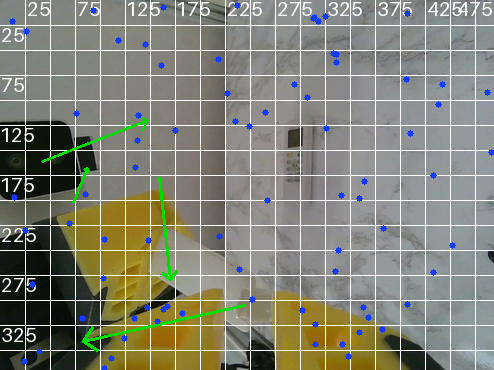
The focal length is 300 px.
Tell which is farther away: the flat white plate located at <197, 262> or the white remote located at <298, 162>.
Of the flat white plate located at <197, 262> and the white remote located at <298, 162>, the more remote from the camera is the white remote.

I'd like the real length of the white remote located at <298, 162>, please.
The longest measurement of the white remote located at <298, 162> is around 12.5 cm.

